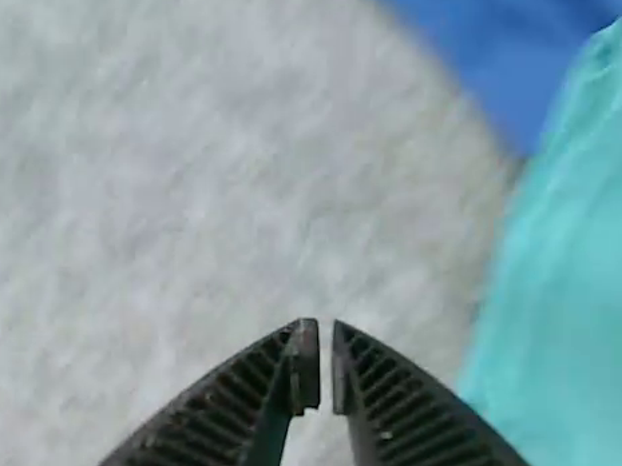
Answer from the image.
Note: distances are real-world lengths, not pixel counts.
How much distance lies between the point at (470, 211) and the point at (162, 325), point to point? approx. 11.3cm
In this photo, does the point at (274, 50) lie less than 9cm from the point the shot was taken from? no
Where along the depth axis is the point at (392, 162), counting from the camera? approx. 20.4cm
the depth at the point at (470, 211)? approx. 20.1cm
How far are the point at (306, 426) and the point at (8, 426) from each other? approx. 10.6cm
Report the depth value at the point at (306, 426). approx. 20.9cm
